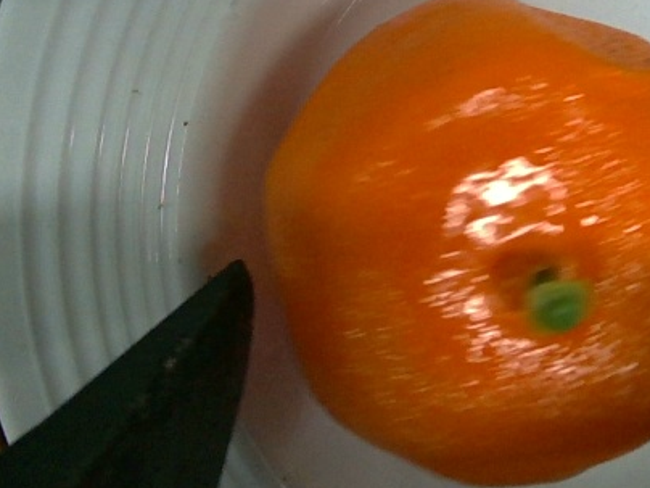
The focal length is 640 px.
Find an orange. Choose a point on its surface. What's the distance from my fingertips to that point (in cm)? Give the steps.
Where the fingertips would meet: pixel (472, 287), depth ≈ 10.2 cm
Orange: pixel (502, 186), depth ≈ 8.1 cm
Ahead = object depth − fingertip depth = 8.1 − 10.2 = -2.1 cm
Right of the fingertips ≈ 0.2 cm
Down from the fingertips ≈ -1.6 cm
Straight-line distance = √(ahead² + right² + down²) = √((-2.1)² + 0.2² + (-1.6)²) = 2.6 cm
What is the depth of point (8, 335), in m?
0.090
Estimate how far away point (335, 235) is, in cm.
8.2
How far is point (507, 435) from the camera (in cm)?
8.3
